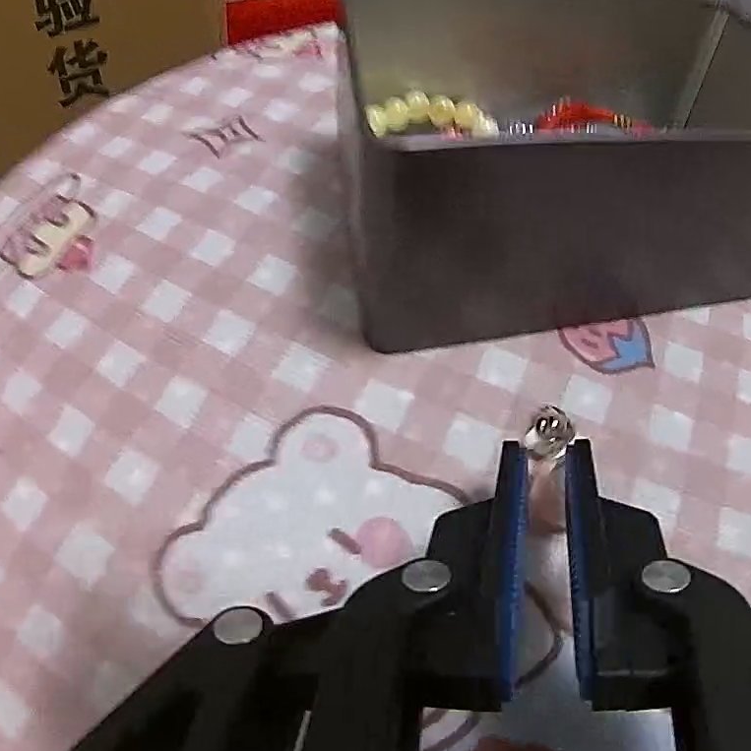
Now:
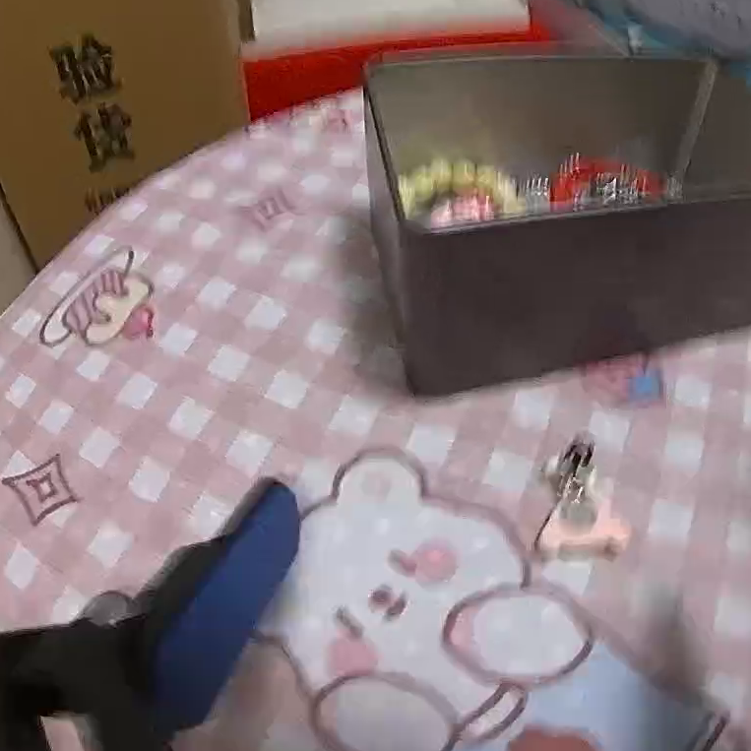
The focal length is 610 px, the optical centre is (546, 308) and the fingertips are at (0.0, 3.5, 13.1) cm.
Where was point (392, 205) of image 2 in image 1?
[359, 127]
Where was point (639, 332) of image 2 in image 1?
[626, 292]
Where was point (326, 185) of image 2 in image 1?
[291, 114]
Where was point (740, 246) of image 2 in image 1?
[745, 200]
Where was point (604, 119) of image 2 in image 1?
[599, 61]
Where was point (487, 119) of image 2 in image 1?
[472, 55]
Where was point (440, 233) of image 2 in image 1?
[413, 151]
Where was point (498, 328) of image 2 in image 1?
[469, 270]
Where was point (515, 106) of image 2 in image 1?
[503, 39]
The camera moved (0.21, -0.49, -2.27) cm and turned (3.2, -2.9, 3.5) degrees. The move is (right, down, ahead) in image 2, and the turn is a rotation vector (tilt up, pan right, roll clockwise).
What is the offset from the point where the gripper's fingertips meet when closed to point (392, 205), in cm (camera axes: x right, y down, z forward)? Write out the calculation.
In image 1: (359, 127)
Lens distortion: too large to triangulate
Depth ≈ 14.4 cm
Right of the camera ≈ -3.8 cm
Down from the camera ≈ -2.5 cm
Offset = (right, down, depth) − fingertips = (-3.8, -2.5, 14.4) − (0.0, 3.5, 13.1) = (-3.8, -6.0, 1.3) cm
Between the fingers? no
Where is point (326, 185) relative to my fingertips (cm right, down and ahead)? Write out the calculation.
In image 1: (291, 114)
Lens distortion: too large to triangulate
Depth ≈ 24.8 cm
Right of the camera ≈ -9.5 cm
Down from the camera ≈ -5.3 cm
Offset = (right, down, depth) − fingertips = (-9.5, -5.3, 24.8) − (0.0, 3.5, 13.1) = (-9.5, -8.8, 11.7) cm
Between the fingers? no
